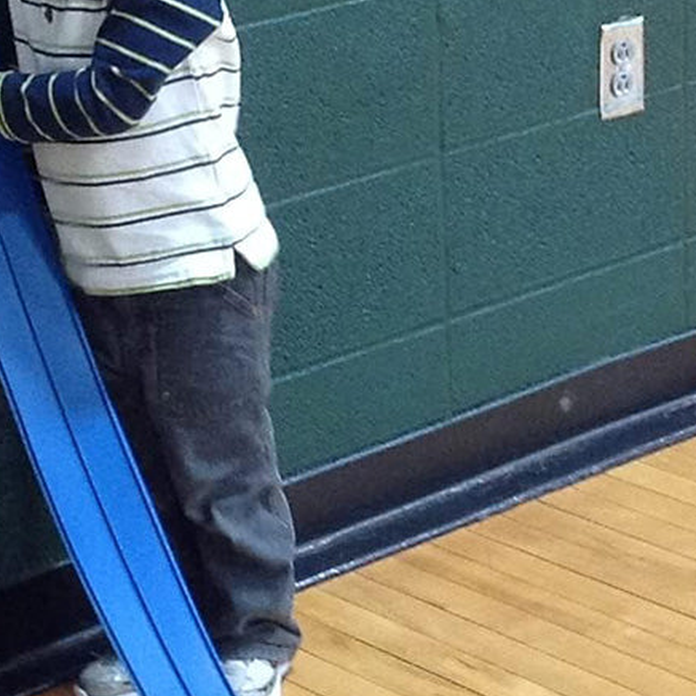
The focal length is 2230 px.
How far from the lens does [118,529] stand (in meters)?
2.47

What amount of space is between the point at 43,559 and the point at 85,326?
31 centimetres

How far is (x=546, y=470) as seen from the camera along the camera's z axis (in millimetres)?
3146

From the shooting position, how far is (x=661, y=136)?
10.5ft

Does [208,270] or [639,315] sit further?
[639,315]

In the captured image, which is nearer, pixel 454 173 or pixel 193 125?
pixel 193 125

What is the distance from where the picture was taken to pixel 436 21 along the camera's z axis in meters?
2.88

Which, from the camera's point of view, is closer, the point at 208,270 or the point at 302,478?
the point at 208,270

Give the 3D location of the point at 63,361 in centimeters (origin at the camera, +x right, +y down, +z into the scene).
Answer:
(-31, 1, 248)

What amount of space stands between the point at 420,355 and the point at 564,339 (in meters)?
0.27

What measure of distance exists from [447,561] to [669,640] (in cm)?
36

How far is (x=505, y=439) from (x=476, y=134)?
1.47 feet

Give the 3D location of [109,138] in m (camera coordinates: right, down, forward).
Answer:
(-0.25, -0.22, 2.38)

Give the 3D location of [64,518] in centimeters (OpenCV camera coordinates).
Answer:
(-31, 18, 244)

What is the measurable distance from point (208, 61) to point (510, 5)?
666mm

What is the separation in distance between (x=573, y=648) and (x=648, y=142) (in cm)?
86

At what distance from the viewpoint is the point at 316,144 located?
2806mm

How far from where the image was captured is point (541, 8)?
9.82 feet

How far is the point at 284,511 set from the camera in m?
2.64

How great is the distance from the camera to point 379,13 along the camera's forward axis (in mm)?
2814

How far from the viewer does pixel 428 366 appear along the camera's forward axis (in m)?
3.03
